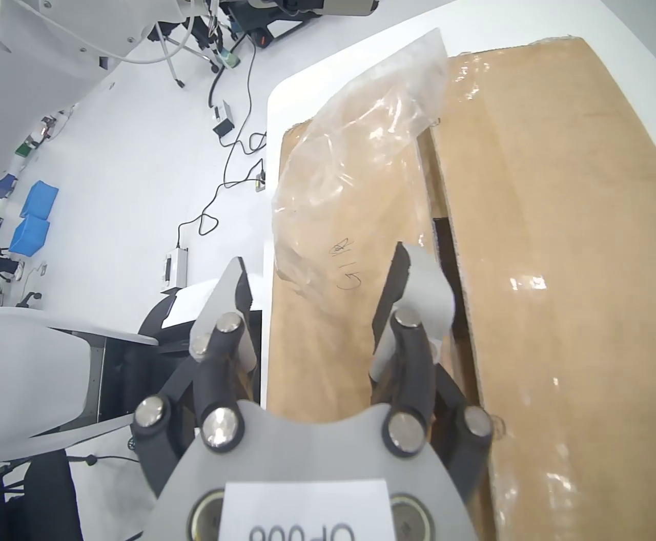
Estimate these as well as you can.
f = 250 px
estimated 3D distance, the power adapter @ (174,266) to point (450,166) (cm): 148
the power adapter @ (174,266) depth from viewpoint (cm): 134
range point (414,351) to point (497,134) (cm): 16
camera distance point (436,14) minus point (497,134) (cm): 27
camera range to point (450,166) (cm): 15
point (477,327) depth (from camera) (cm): 13
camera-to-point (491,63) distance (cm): 16
